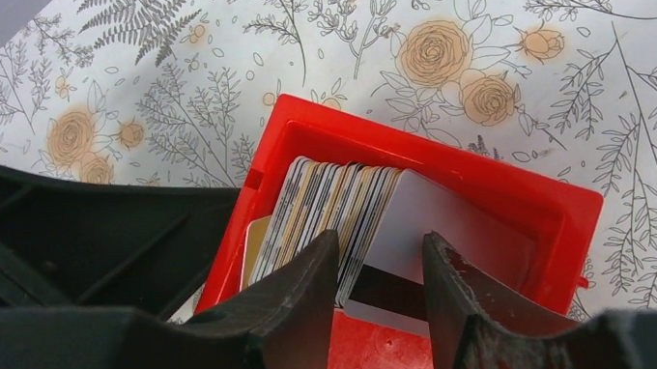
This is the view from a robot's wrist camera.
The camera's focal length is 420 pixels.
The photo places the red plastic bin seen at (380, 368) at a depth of 0.168 m.
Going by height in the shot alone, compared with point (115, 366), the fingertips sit higher.
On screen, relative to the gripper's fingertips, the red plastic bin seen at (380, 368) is lower.
